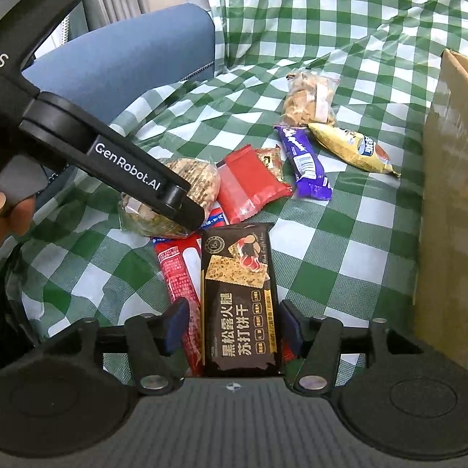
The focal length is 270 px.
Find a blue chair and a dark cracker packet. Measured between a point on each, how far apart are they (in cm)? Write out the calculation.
Blue chair: at (121, 61), depth ≈ 27.6 cm
Dark cracker packet: at (237, 302), depth ≈ 13.5 cm
Offset across the image ≈ 31.0 cm
Depth offset = 27.6 − 13.5 = 14.1 cm
Total distance = √(offset across the image² + depth offset²) = √(31.0² + 14.1²) = 34.1 cm
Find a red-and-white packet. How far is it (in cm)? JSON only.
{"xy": [179, 277], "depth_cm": 18.8}
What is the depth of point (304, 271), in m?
0.190
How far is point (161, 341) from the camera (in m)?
0.085
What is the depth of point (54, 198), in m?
0.232
